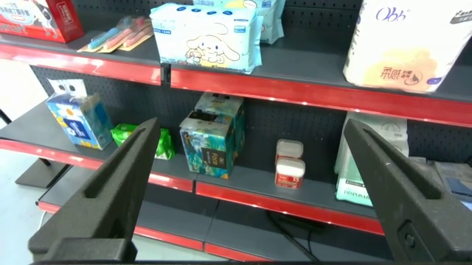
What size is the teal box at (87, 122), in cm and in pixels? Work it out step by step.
Actual span ≈ 20.4 cm
Edges: (68, 94), (104, 147)
Span in the image = √((104 - 68)² + (147 - 94)²) = 64 px
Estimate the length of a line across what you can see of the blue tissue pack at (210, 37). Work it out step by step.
Actual span ≈ 20.3 cm
Edges: (155, 34), (259, 41)
Span in the image = √((259 - 155)² + (41 - 34)²) = 104 px
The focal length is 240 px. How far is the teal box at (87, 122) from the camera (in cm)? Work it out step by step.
Distance from the camera = focal length × actual span / span in the image = 240 × 20.4 / 64 = 76.5 cm
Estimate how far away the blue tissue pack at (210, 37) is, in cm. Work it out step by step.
Distance from the camera = focal length × actual span / span in the image = 240 × 20.3 / 104 = 46.8 cm
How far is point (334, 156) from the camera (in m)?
0.83
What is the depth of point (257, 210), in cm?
106.4
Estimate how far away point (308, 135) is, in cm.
86.5
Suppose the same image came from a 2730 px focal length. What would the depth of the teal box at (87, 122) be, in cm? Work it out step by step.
Distance from the camera = focal length × actual span / span in the image = 2730 × 20.4 / 64 = 870.2 cm
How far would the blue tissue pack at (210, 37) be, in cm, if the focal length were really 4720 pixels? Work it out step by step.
Distance from the camera = focal length × actual span / span in the image = 4720 × 20.3 / 104 = 921.3 cm
